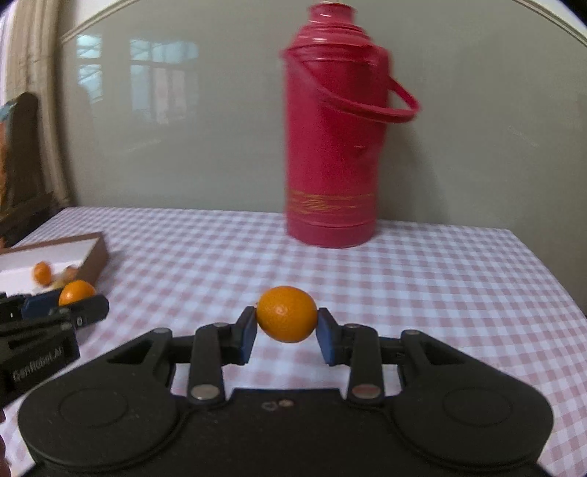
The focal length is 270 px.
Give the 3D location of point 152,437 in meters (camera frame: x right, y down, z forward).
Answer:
(-0.026, 0.036, 0.038)

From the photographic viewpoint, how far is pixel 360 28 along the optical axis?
0.905 ft

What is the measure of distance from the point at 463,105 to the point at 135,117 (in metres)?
0.694

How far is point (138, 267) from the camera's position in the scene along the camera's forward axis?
35.9 centimetres

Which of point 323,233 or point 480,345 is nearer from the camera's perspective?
point 480,345

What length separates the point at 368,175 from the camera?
1.197ft

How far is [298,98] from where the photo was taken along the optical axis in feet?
1.077

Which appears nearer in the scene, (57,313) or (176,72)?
(57,313)

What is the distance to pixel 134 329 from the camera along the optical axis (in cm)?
25.4

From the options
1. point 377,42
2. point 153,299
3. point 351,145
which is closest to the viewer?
point 153,299

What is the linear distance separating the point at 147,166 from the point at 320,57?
18.57 inches

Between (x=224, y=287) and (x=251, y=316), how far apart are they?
0.682 feet

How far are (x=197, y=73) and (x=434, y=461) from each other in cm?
60.8

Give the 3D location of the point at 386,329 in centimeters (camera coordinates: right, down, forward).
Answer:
(10.0, 8.1, 25.5)

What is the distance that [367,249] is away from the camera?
39.5 cm

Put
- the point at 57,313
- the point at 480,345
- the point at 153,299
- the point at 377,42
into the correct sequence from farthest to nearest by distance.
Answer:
the point at 377,42 → the point at 153,299 → the point at 480,345 → the point at 57,313

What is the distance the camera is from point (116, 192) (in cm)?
62.3

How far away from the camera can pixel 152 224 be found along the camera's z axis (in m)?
0.495

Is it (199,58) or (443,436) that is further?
(199,58)

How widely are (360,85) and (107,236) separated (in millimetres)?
506

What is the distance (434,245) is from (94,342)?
489 millimetres

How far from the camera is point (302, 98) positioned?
323mm

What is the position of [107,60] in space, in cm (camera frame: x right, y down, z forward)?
(-44.9, -47.2, 44.8)
